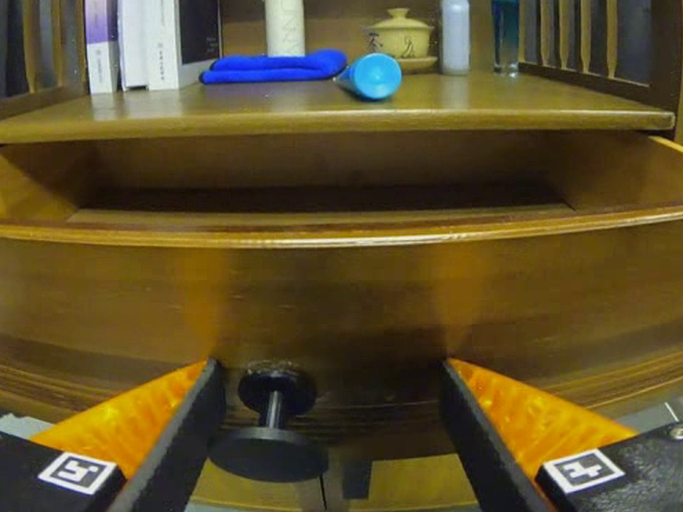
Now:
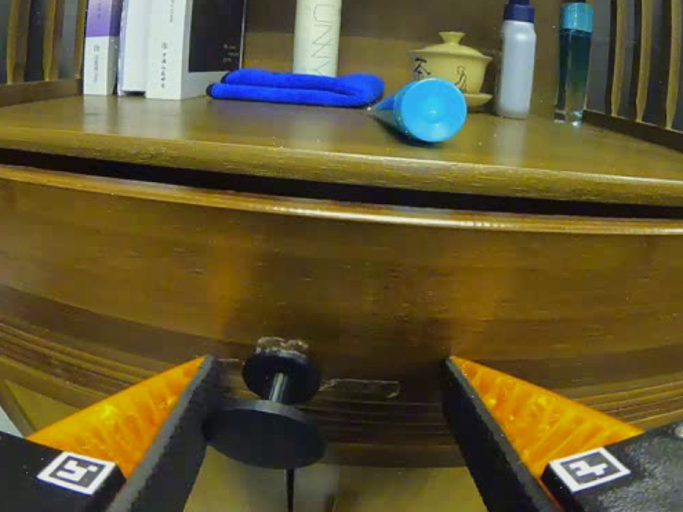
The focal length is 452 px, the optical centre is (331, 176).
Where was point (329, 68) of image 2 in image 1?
[298, 49]
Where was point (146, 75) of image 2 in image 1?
[147, 71]
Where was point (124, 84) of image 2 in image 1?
[128, 81]
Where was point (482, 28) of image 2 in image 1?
[425, 1]
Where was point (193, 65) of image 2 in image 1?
[185, 58]
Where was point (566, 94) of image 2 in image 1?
[501, 51]
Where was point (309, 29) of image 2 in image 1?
[278, 18]
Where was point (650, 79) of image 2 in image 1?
[568, 32]
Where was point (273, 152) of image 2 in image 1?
[271, 115]
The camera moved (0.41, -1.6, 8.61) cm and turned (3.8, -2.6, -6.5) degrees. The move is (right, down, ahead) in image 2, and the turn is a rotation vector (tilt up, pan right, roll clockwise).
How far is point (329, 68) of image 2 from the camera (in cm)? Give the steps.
Match in image 1: (298, 49)
Lens distortion: too large to triangulate
Depth ≈ 42.3 cm
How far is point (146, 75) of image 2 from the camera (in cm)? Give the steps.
Match in image 1: (147, 71)
Lens distortion: too large to triangulate
Depth ≈ 37.0 cm
